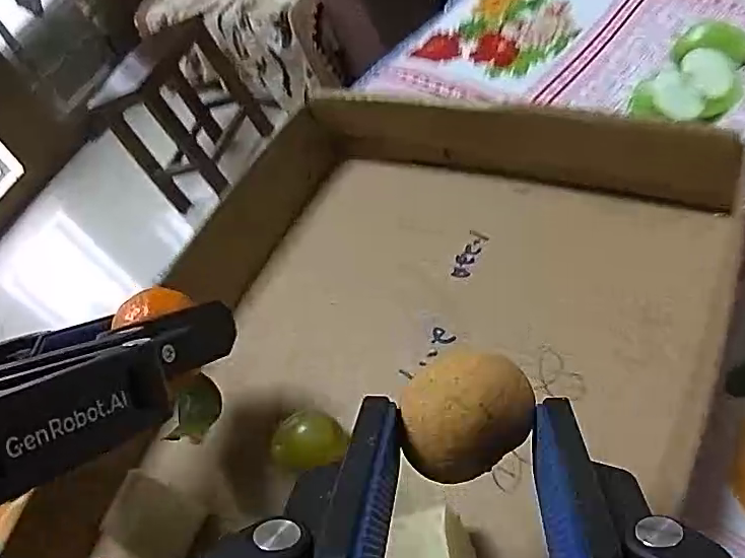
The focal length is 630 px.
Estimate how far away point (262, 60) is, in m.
1.748
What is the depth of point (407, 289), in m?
0.244
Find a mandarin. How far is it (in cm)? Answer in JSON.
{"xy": [147, 305], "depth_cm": 19.0}
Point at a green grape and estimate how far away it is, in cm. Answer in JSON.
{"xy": [307, 437], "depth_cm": 19.1}
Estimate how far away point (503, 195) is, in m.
0.260
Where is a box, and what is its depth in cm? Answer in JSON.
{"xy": [527, 156], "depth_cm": 25.3}
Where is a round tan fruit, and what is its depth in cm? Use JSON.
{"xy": [466, 415], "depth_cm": 11.7}
